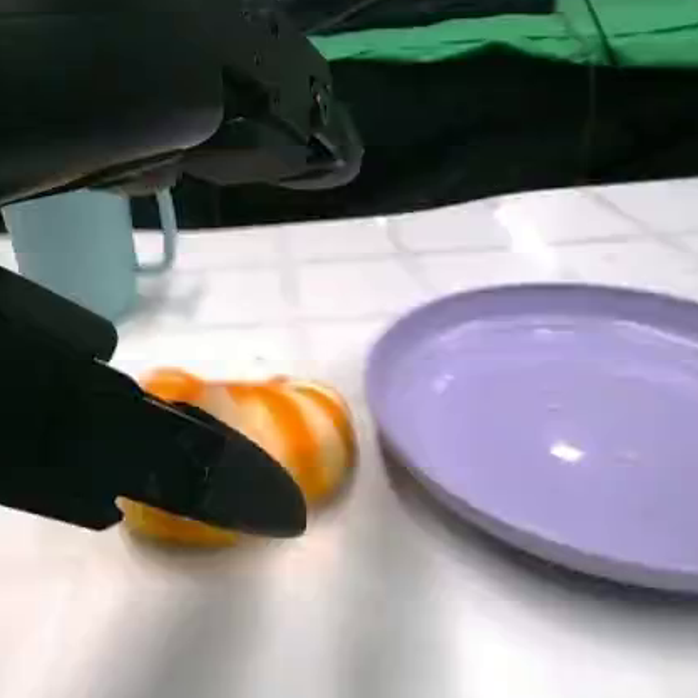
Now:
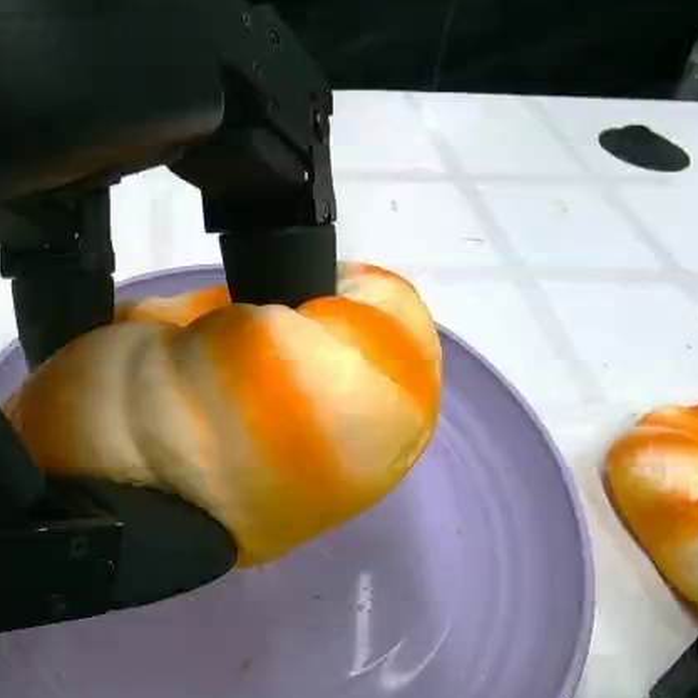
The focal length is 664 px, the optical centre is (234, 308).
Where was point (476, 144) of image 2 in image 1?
[659, 214]
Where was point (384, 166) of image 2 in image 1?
[587, 234]
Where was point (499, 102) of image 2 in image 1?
[665, 186]
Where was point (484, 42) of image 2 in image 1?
[620, 157]
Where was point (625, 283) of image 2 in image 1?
out of view
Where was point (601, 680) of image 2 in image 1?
out of view
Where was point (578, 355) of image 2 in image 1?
out of view
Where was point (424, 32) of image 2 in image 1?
[564, 156]
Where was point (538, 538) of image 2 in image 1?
out of view
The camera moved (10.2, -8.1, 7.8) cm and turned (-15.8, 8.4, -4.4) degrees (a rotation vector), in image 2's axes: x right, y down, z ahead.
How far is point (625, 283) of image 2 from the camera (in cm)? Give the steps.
Match in image 1: out of view, so can't triangulate
Depth ≈ 31.8 cm
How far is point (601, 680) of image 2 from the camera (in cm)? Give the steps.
Match in image 1: out of view, so can't triangulate
Depth ≈ 17.9 cm
